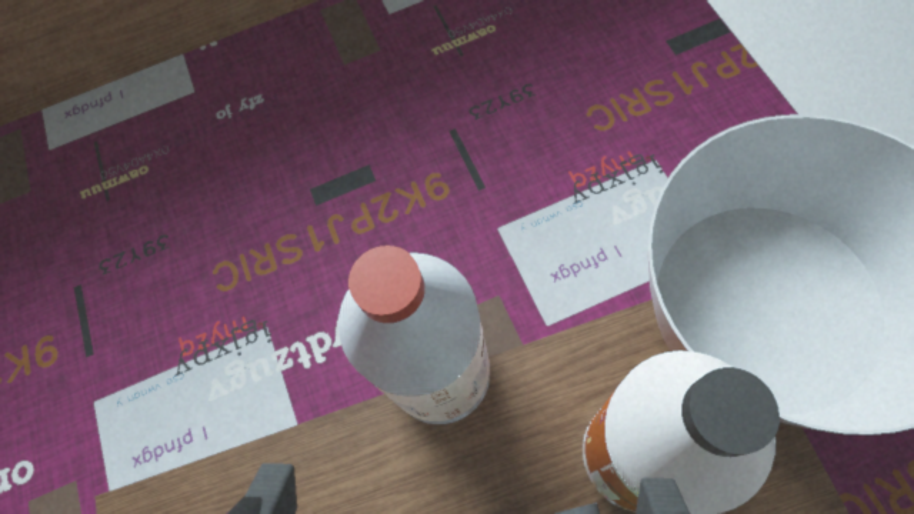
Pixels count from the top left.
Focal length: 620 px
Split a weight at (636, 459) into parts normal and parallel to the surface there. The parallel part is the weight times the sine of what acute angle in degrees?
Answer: approx. 61°
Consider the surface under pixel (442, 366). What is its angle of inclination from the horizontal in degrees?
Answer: approx. 60°
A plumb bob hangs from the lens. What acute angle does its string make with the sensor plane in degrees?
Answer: approx. 67°
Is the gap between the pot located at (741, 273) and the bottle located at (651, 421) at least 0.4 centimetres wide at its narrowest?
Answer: yes
